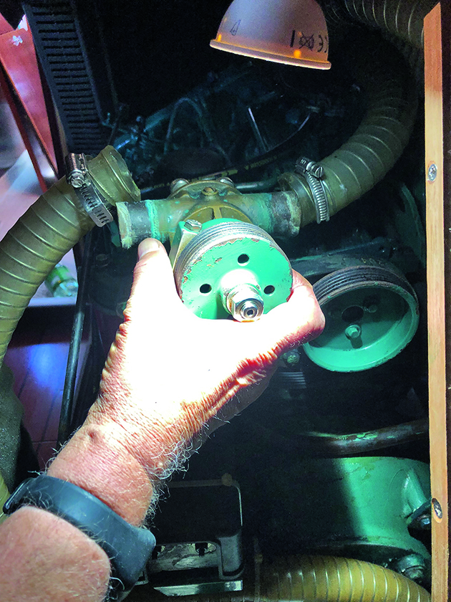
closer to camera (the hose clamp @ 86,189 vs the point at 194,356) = point at 194,356
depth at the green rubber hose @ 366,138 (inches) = 15.0
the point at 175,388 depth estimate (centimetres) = 26.0
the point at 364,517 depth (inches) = 14.5
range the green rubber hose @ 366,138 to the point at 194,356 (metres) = 0.220
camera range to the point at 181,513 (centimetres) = 33.2
